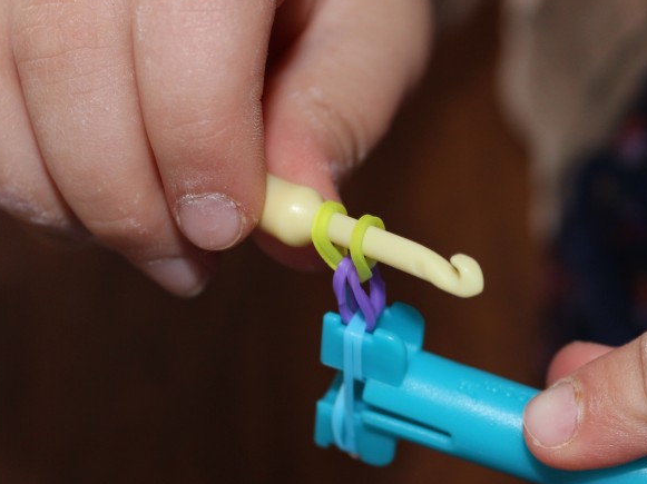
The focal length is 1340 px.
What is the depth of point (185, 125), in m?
0.15
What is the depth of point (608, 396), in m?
0.15
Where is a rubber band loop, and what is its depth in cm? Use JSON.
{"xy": [358, 295], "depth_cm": 15.0}
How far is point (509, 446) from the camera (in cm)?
15.2
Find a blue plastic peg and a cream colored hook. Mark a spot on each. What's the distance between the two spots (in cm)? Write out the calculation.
Blue plastic peg: at (474, 416), depth ≈ 15.1 cm
Cream colored hook: at (375, 246), depth ≈ 14.8 cm
Offset across the image ≈ 2.2 cm
Depth offset = 15.1 − 14.8 = 0.3 cm
Distance = √(offset across the image² + depth offset²) = √(2.2² + 0.3²) = 2.2 cm
